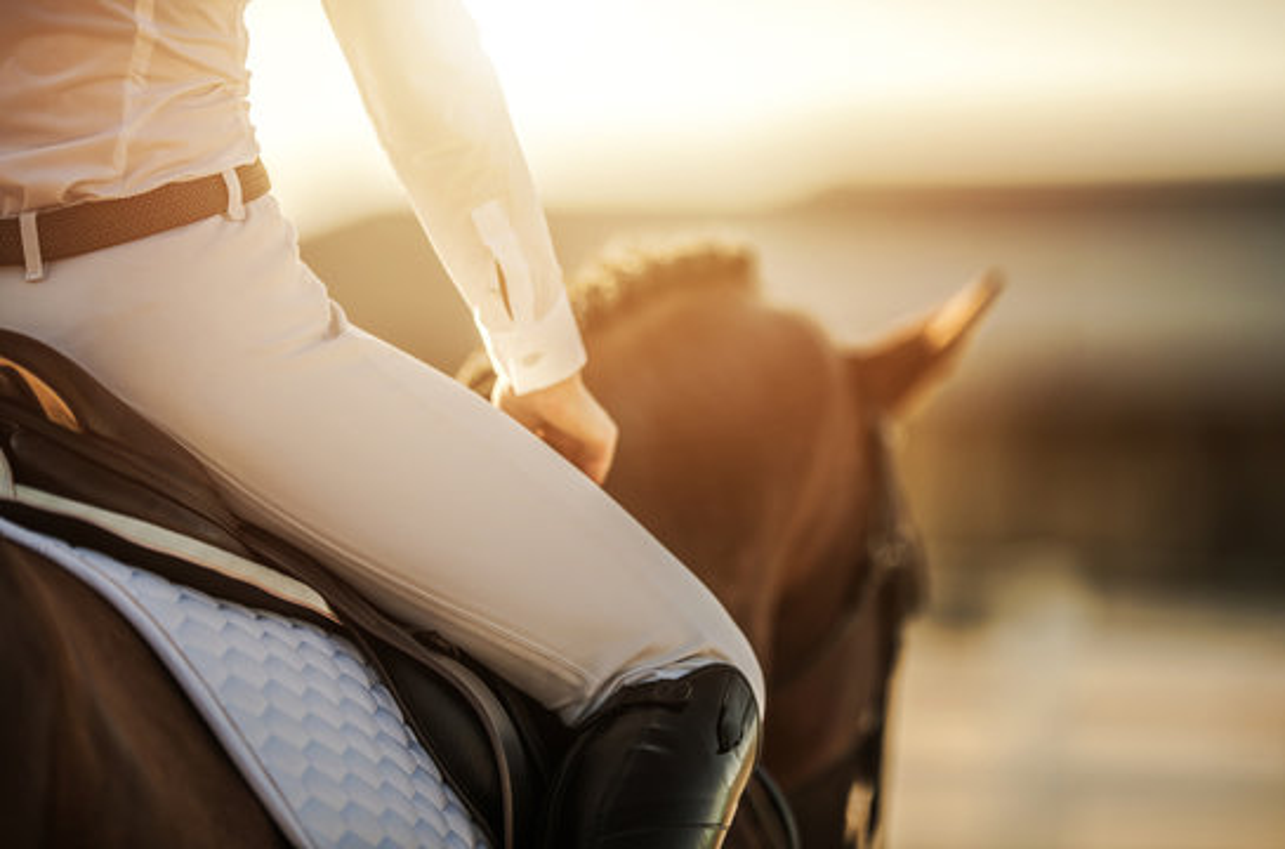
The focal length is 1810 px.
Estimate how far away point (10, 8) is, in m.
1.374
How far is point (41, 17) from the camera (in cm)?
137.6
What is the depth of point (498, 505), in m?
1.510
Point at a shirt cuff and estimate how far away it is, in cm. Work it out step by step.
Pixel: (538, 350)
Endpoints: (493, 364), (578, 336)
Size in pixels = sqrt((578 - 493)^2 + (364 - 336)^2) = 89 px
Physical size: about 8.0 cm
Depth = focal length * physical size / size in pixels = 1810 * 8.0 / 89 = 162.7 cm
